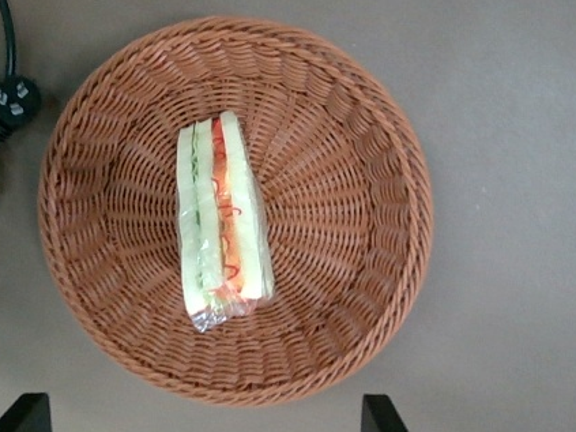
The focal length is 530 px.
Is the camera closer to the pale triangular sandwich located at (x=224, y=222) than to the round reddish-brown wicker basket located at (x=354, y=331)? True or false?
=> true
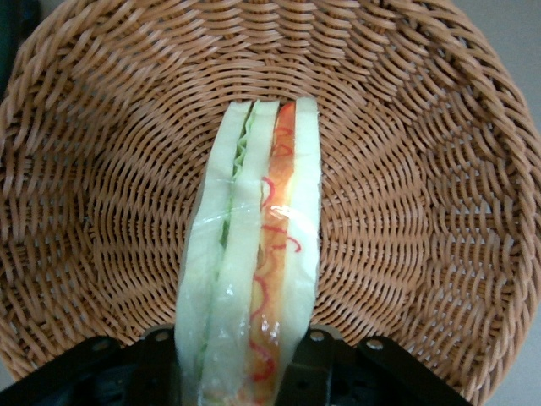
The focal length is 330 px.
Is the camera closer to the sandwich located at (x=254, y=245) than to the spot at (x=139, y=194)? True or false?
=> true
